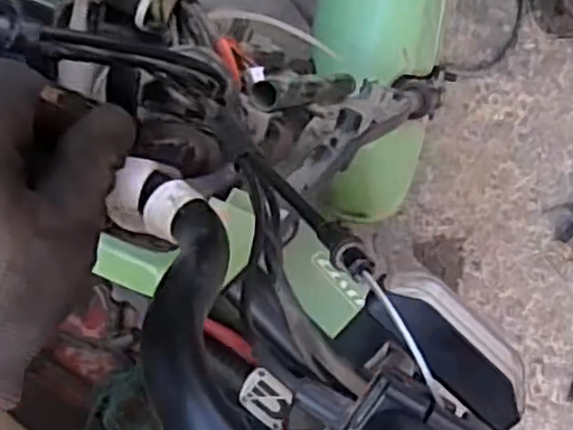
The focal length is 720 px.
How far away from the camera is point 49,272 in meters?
0.287

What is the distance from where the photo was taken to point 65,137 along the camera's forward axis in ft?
1.049

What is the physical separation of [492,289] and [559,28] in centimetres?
47.4

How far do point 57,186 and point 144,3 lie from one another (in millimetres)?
235

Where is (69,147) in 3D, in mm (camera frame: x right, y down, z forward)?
(-85, -25, 317)

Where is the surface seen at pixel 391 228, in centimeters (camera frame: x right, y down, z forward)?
(19.5, 2.7, 131.2)

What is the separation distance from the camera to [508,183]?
4.290 ft

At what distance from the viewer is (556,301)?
4.167 ft

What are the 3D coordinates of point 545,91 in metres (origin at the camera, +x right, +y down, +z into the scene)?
(0.484, -0.229, 1.320)

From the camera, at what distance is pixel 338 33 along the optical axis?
0.864m

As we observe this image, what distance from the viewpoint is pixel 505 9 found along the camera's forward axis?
1.341m

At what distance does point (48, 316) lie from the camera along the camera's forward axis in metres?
0.287

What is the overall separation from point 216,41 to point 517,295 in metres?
0.940

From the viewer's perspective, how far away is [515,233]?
129.3cm

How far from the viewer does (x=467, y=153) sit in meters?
1.322
